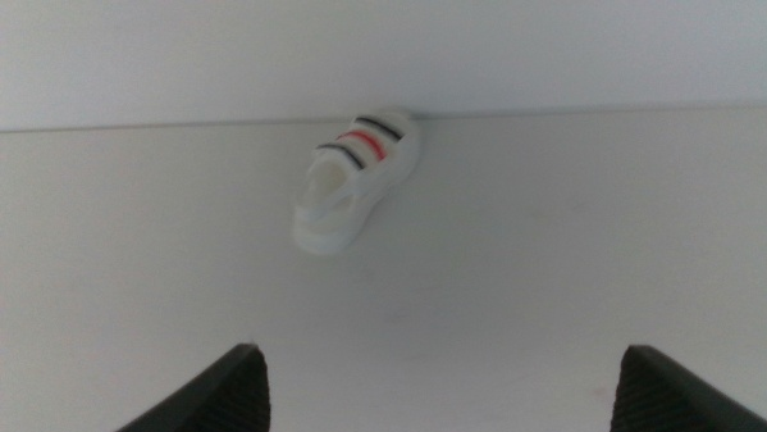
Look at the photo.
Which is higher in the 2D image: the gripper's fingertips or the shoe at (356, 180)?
The shoe at (356, 180).
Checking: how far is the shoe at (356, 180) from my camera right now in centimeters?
39 cm.
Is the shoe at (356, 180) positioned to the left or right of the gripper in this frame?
Left.
